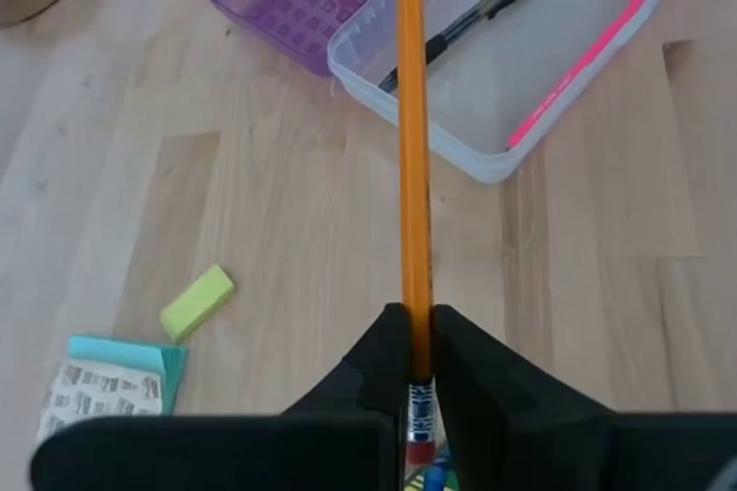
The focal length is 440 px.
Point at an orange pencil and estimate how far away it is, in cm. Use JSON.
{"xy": [412, 191], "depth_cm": 10.5}
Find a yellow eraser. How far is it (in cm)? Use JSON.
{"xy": [197, 302], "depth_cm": 25.7}
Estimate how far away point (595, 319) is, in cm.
21.1
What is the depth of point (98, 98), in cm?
34.9
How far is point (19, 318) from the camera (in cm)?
29.1
